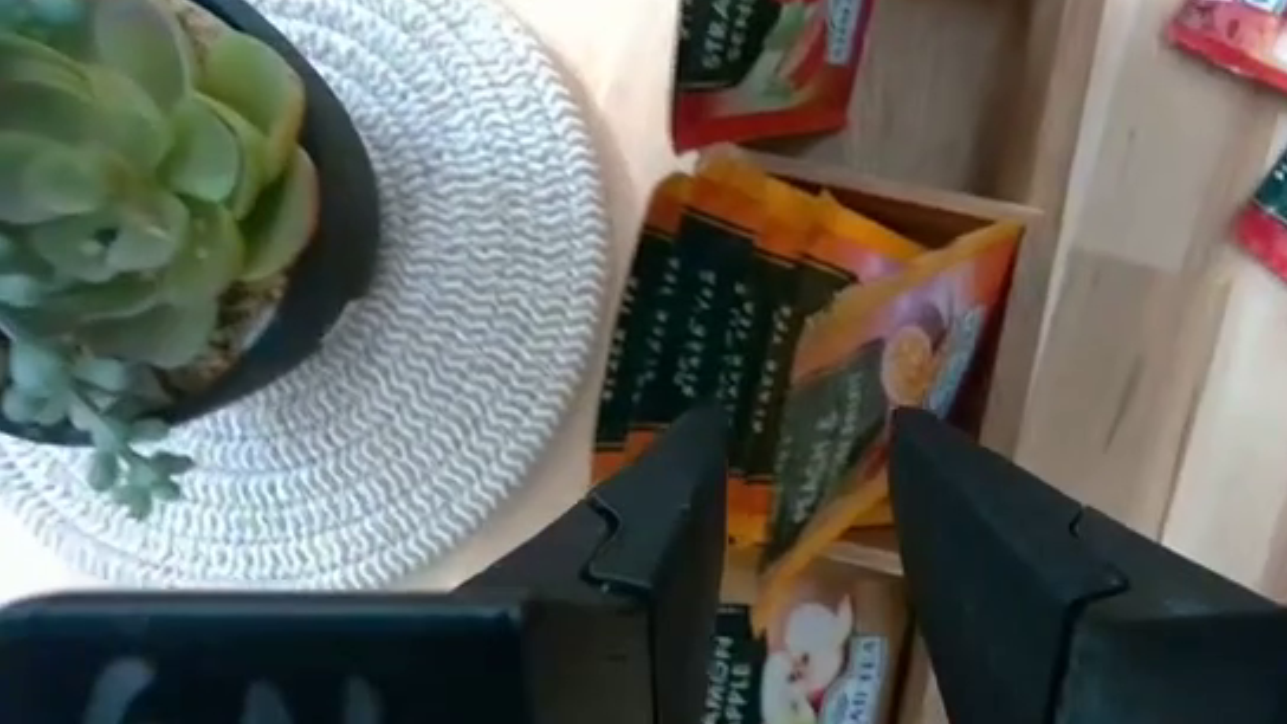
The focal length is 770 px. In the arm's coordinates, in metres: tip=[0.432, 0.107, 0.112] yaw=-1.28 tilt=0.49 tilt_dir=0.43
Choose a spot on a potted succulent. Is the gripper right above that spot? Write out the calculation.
Potted succulent: at (133, 140)
Where the gripper would land: (822, 438)
Offset right in the picture ≈ -0.119 m
Offset up in the picture ≈ 0.052 m
Picture right, in the arm's axes = (cos(yaw), sin(yaw)) = (cos(-1.28), sin(-1.28)) = (0.287, -0.958)
Picture up, in the arm's axes = (-sin(yaw), cos(yaw)) = (0.958, 0.287)
Move = offset right × picture right + offset up × picture up = -0.119 × (0.287, -0.958) + 0.052 × (0.958, 0.287) = (0.016, 0.129) m
Goal = tip + move = (0.432, 0.107) + (0.016, 0.129) = (0.448, 0.236) m
Distance to move = √(0.016² + 0.129²) = 0.130 m
Lined up (within 0.02 m)? 0.130 ≥ 0.02, so no
